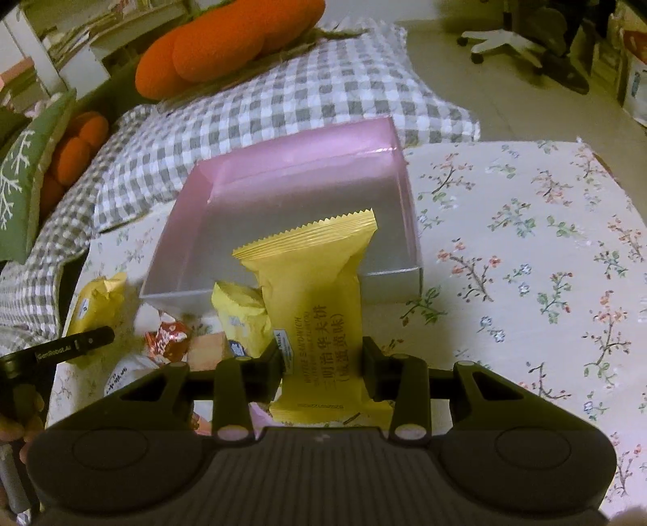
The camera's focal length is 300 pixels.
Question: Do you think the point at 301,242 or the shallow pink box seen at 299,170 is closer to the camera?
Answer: The point at 301,242

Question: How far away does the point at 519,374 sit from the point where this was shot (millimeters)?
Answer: 170 mm

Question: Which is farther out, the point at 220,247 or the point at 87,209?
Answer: The point at 87,209

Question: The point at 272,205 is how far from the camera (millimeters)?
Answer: 325 mm

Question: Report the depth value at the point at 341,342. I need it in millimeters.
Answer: 118 mm

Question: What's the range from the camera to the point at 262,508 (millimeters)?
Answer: 36 mm

